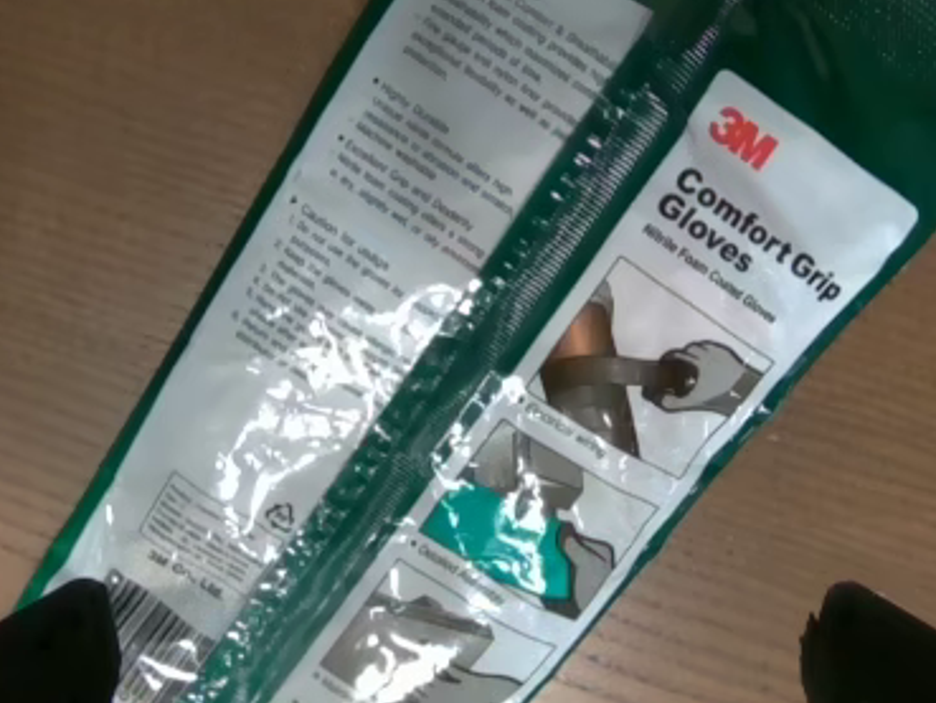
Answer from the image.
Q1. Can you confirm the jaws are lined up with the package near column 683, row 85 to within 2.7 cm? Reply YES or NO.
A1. NO

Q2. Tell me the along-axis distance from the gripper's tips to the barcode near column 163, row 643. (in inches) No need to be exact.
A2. 4 in or so.

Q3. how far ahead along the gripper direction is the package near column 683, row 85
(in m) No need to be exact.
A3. Roughly 0.11 m ahead of the tips.

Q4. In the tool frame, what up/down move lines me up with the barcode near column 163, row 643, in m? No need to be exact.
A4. It's 0.10 m down in the gripper's frame.

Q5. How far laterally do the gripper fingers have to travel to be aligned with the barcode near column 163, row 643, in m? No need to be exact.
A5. Just about 0.08 m left.

